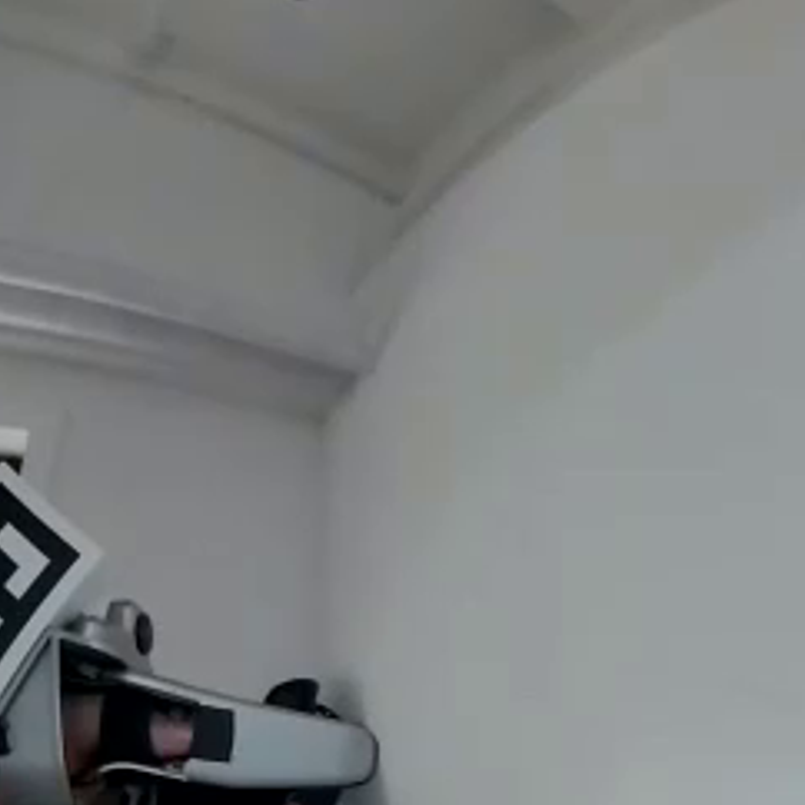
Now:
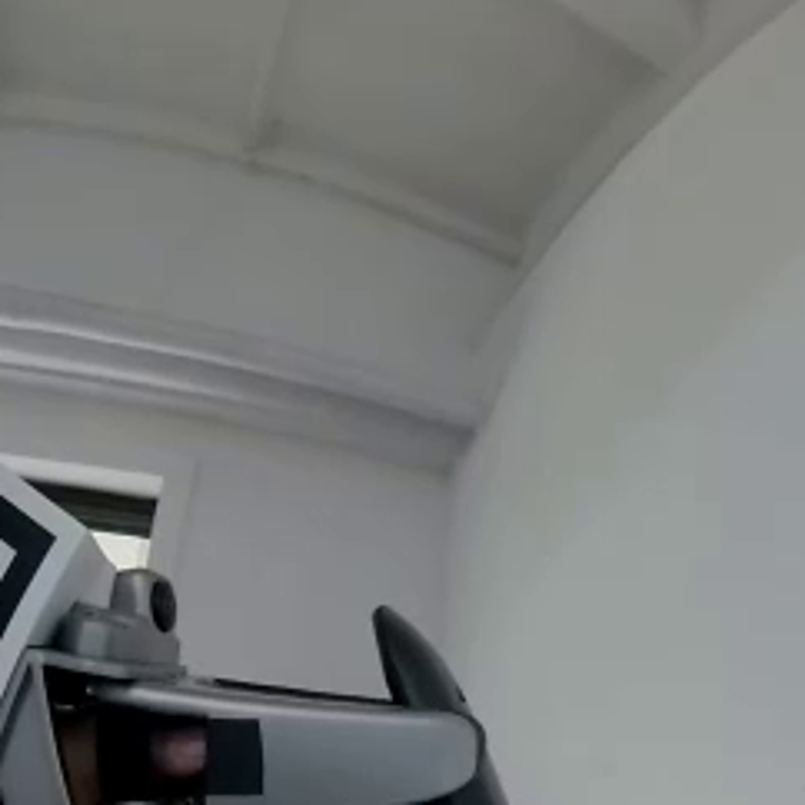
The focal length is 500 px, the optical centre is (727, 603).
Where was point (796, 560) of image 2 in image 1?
[711, 510]
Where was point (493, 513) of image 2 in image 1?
[385, 463]
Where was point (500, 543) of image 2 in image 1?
[395, 493]
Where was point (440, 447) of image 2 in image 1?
[317, 393]
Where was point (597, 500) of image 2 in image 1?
[511, 453]
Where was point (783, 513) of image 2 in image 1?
[699, 472]
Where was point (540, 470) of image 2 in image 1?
[442, 421]
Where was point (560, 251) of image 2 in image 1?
[463, 199]
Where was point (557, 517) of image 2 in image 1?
[465, 467]
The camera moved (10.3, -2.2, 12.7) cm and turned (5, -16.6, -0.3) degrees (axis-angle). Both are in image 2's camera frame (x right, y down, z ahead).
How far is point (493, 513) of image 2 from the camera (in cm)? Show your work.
Match in image 1: (385, 463)
Lens distortion: too large to triangulate
Estimated depth ≈ 135.0 cm
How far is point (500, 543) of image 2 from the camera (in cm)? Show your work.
Match in image 1: (395, 493)
Lens distortion: too large to triangulate
Estimated depth ≈ 128.0 cm
